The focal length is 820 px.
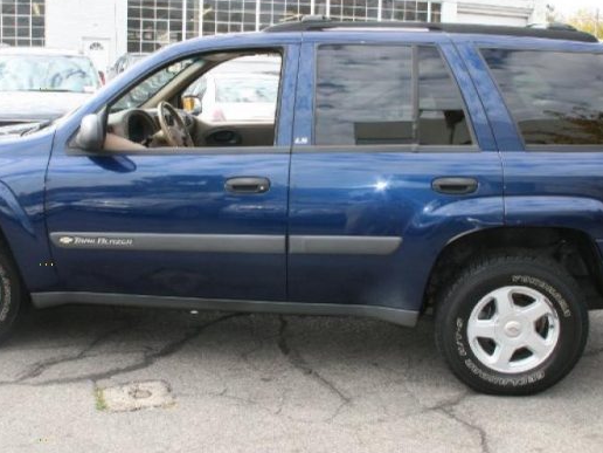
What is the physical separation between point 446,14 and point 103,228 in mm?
35119

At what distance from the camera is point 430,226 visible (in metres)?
3.96

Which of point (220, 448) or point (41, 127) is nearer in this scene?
point (220, 448)

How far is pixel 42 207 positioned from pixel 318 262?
57.3 inches

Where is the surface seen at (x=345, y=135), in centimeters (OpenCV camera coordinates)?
(22, -45, 409)

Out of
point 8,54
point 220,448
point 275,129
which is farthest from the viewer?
point 8,54

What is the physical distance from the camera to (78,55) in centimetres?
1072

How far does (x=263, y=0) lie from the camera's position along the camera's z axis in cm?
3417

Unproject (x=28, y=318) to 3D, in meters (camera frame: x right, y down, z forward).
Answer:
(-1.71, 0.58, 5.10)

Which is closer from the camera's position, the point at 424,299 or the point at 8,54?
the point at 424,299

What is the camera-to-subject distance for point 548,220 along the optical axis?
156 inches

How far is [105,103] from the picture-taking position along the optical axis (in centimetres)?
428

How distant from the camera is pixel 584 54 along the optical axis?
4174 millimetres

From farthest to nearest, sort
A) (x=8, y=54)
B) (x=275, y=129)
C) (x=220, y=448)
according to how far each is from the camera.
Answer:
(x=8, y=54), (x=275, y=129), (x=220, y=448)

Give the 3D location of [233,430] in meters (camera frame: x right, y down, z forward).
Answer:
(-0.31, 0.91, 3.70)

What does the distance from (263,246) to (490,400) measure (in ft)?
4.45

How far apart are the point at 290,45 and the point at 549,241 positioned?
1.66 m

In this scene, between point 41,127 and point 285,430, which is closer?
point 285,430

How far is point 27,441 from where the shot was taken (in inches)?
139

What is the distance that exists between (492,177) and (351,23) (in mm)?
1146

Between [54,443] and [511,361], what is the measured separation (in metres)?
2.21

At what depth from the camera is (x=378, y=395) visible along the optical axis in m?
4.15

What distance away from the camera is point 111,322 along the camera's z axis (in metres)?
5.10
